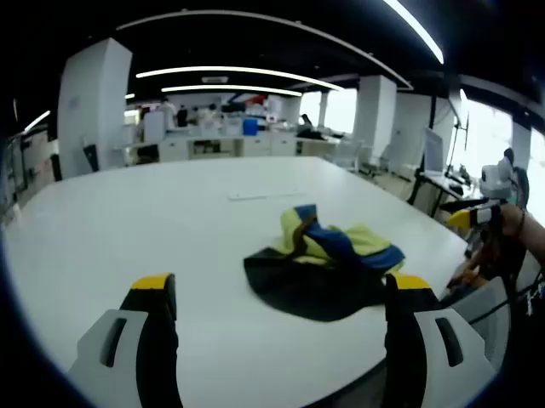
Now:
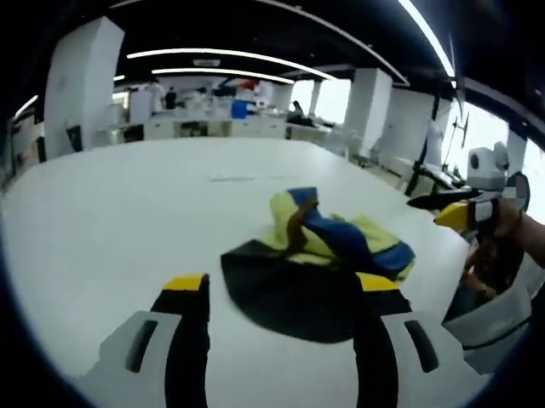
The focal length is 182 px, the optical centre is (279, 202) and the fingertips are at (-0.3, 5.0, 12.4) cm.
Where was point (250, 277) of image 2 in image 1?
[266, 274]
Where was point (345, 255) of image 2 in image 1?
[338, 257]
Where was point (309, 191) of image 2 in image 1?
[311, 208]
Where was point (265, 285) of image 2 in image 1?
[276, 278]
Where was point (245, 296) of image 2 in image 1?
[263, 288]
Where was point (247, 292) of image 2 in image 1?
[264, 285]
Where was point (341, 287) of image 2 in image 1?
[337, 281]
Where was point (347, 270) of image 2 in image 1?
[342, 269]
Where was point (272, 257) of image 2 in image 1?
[281, 258]
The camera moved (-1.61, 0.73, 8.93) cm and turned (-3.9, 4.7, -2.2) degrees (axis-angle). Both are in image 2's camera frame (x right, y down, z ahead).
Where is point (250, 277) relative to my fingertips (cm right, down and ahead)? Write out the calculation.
Same point in image 1: (266, 274)
Lens distortion: small
Corrected for the turn = (266, 274) rotated by (3.9, -4.7, 2.2) degrees = (249, 260)
Shift in y = 260 − 277 = -17 px
Pixels from centre = 260 − 202 = 58 px
Depth = (focal length × move down − pixels from centre × move ahead) ÷ shift = (182 × 0.73 − 58 × 8.93) ÷ (-17) = (132.86 − 517.94) ÷ (-17) = -385.08 ÷ (-17) = 22.7 cm
Right of the camera ≈ -3.8 cm
Down from the camera ≈ 10.0 cm
Offset = (right, down, depth) − fingertips = (-3.8, 10.0, 22.7) − (-0.3, 5.0, 12.4) = (-3.5, 5.0, 10.3) cm
Would the fingertips close on that exact spot? no
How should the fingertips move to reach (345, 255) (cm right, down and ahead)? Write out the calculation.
Same point in image 1: (338, 257)
Lens distortion: small
Corrected for the turn = (338, 257) rotated by (3.9, -4.7, 2.2) degrees = (319, 245)
Shift in x = 319 − 345 = -26 px
Pixels from centre = 319 − 279 = 40 px
Depth = (focal length × move right − pixels from centre × move ahead) ÷ shift = (182 × (-1.61) − 40 × 8.93) ÷ (-26) = (-293.02 − 357.2) ÷ (-26) = -650.22 ÷ (-26) = 25.0 cm
Right of the camera ≈ 9.8 cm
Down from the camera ≈ 7.8 cm
Offset = (right, down, depth) − fingertips = (9.8, 7.8, 25.0) − (-0.3, 5.0, 12.4) = (10.1, 2.8, 12.6) cm
Would the fingertips close on that exact spot? no
